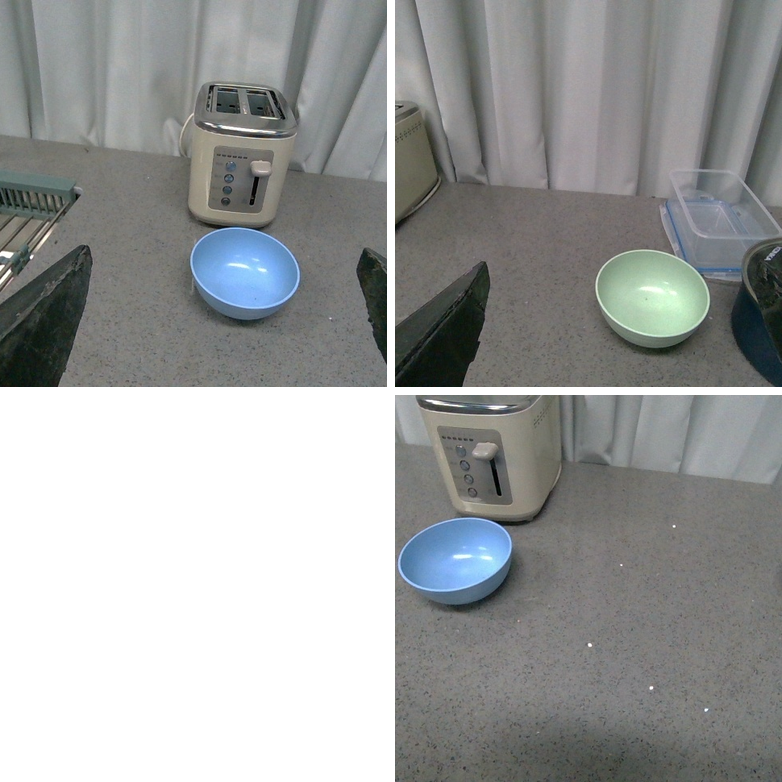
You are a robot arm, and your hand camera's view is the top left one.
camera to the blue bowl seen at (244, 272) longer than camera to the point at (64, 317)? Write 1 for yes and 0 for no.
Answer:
1
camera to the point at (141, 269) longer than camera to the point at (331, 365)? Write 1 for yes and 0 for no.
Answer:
1
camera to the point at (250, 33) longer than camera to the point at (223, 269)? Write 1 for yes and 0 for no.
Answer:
1
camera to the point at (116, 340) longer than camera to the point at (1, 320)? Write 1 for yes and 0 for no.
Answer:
1
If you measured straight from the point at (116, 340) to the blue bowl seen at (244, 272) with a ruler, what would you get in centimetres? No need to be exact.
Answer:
roughly 19 centimeters
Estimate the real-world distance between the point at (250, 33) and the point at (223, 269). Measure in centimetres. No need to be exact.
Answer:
roughly 44 centimeters
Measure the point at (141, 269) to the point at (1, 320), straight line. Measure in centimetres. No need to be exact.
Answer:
roughly 40 centimeters
